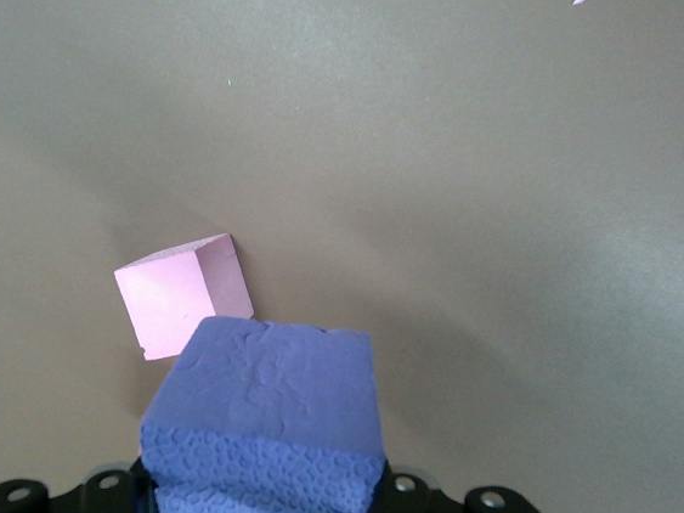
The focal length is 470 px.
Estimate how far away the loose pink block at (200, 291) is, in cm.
31.5
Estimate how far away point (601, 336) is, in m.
0.304
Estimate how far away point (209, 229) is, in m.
0.340
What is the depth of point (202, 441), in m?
0.115
